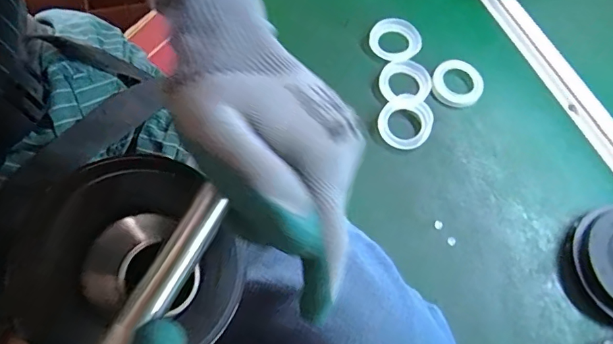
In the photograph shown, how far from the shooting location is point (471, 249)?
471 mm

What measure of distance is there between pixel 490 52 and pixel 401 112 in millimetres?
161

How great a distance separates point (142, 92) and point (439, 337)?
1.012 feet

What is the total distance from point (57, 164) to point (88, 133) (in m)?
0.032

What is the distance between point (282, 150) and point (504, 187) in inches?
15.13

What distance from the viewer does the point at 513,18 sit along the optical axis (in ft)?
1.969

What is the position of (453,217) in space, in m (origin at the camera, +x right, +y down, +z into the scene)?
(0.152, 0.047, 0.481)

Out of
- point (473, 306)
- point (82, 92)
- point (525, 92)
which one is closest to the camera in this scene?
point (82, 92)

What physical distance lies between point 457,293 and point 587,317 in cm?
12.7

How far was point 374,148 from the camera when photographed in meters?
0.508

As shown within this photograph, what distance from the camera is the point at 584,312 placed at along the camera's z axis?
45.5 cm

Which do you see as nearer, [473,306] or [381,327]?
[381,327]

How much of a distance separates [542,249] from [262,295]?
30.9cm

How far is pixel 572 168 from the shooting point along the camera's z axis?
1.691ft

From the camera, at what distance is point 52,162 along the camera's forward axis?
34.5 centimetres

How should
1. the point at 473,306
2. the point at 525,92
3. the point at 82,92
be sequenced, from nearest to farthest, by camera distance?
the point at 82,92, the point at 473,306, the point at 525,92

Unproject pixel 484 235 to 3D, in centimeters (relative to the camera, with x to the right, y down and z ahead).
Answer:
(18.3, 6.6, 47.7)

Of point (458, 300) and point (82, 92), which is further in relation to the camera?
point (458, 300)

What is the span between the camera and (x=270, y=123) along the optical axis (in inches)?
7.56

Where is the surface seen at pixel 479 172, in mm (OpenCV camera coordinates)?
(188, 0, 502)

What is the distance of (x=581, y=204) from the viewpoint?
1.613 ft

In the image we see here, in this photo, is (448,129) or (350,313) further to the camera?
(448,129)

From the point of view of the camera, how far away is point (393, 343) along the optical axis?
0.295 m
